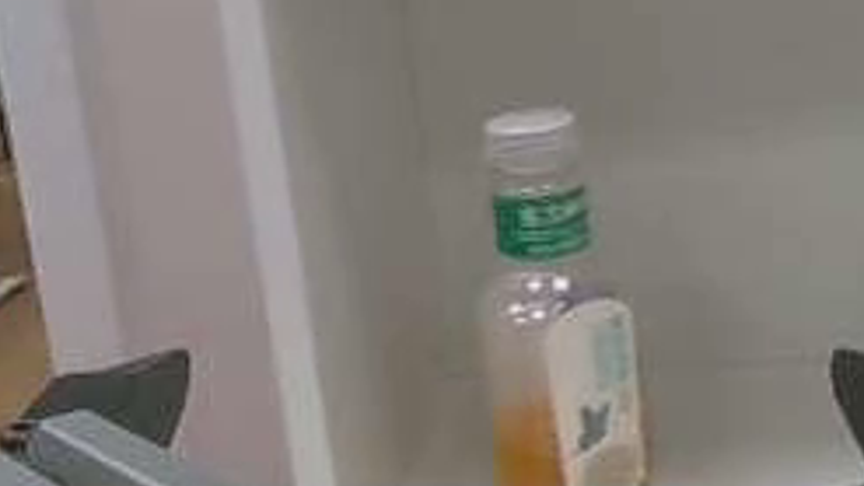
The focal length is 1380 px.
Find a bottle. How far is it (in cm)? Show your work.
Position in the image: (557, 330)
Edge pixels: (482, 309), (614, 297)
Apparent span = √((614 − 482)² + (309 − 297)²) = 133 px
Real span ≈ 5.7 cm
Depth = focal length × real span ÷ apparent span = 1380 × 5.7 ÷ 133 = 59.1 cm
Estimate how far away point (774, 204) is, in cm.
77.1
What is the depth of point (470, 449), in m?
0.73
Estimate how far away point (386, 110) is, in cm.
72.8
